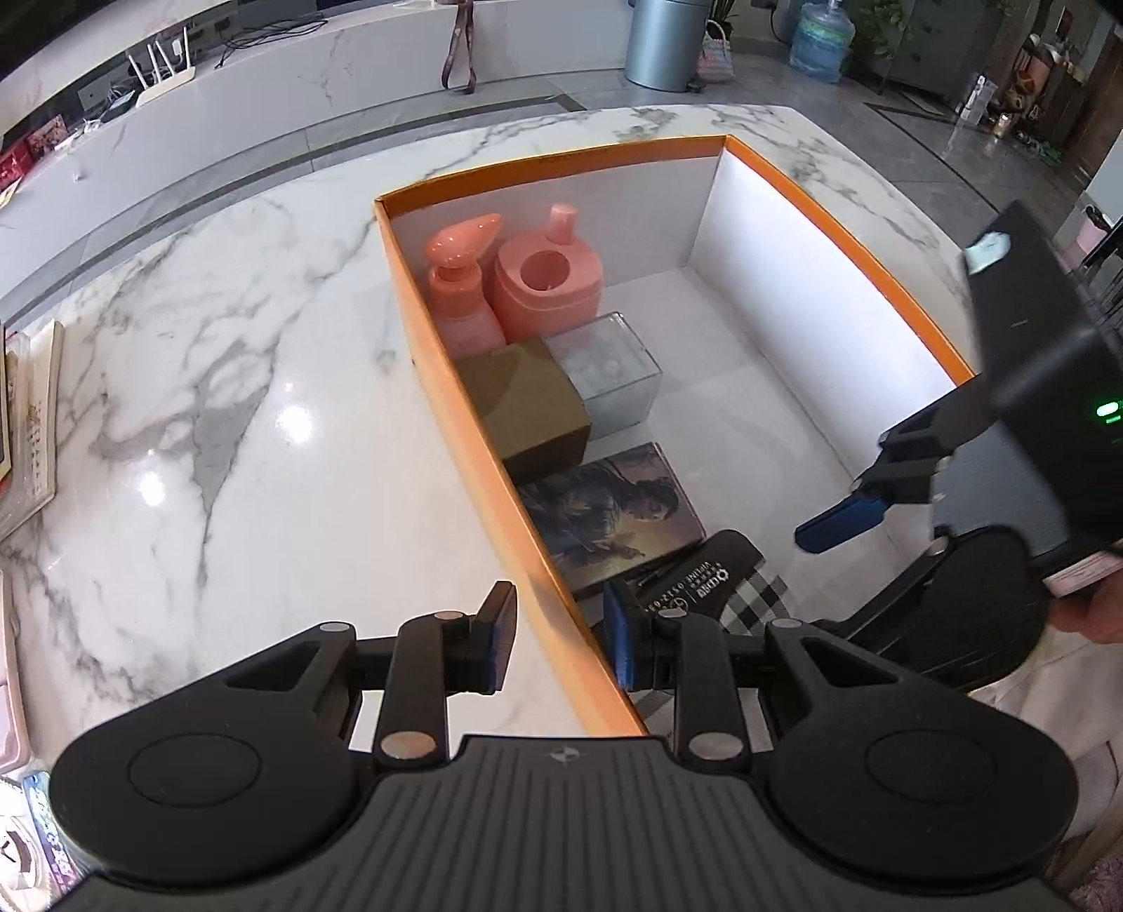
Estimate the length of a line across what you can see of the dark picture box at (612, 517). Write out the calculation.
Actual span ≈ 5.7 cm
Edges: (590, 461), (634, 570)
Span in the image = √((634 - 590)² + (570 - 461)²) = 118 px
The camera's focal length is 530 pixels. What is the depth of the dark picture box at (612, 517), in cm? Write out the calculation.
Depth = focal length · actual span / span in the image = 530 · 5.7 / 118 = 25.6 cm
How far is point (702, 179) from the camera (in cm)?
28.9
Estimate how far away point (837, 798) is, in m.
0.046
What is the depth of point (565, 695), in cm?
22.4
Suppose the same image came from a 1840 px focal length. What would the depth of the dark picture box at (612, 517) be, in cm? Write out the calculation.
Depth = focal length · actual span / span in the image = 1840 · 5.7 / 118 = 88.9 cm
